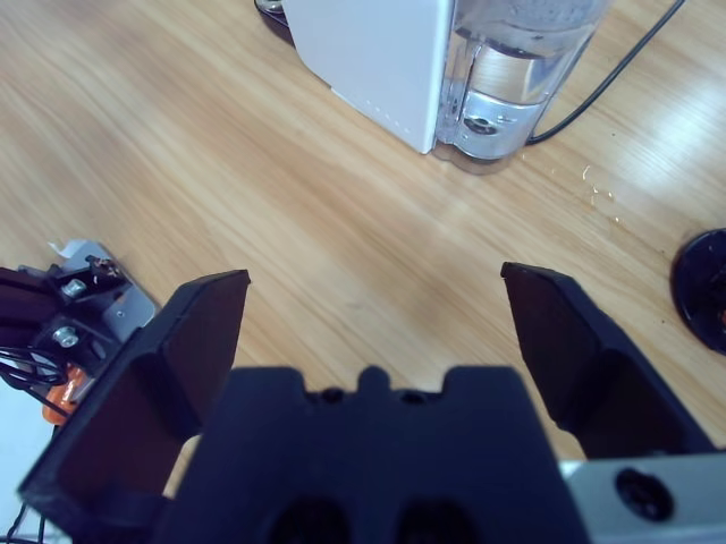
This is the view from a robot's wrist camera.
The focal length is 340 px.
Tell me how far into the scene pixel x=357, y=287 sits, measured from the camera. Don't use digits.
Thirty centimetres
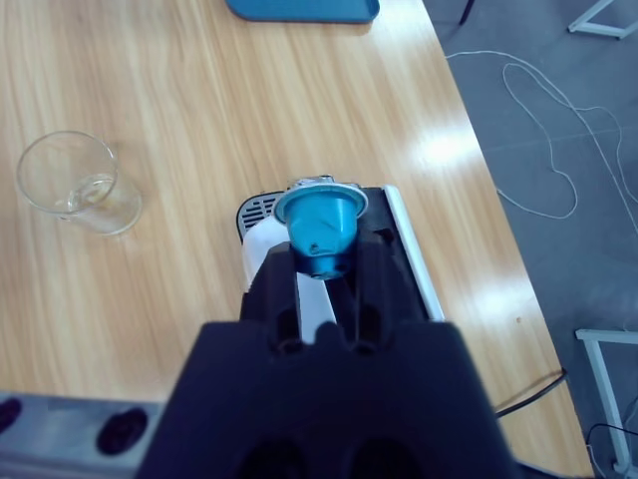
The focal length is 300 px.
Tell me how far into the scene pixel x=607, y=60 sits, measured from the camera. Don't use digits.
Two hundred thirteen centimetres
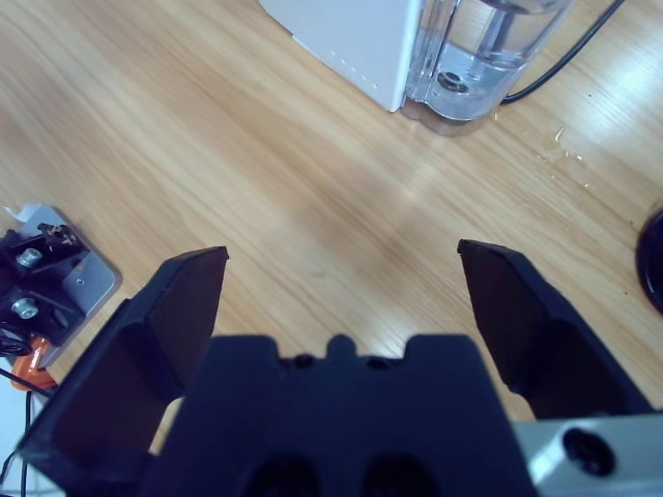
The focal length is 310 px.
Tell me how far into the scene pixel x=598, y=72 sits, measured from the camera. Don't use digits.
Twenty-seven centimetres
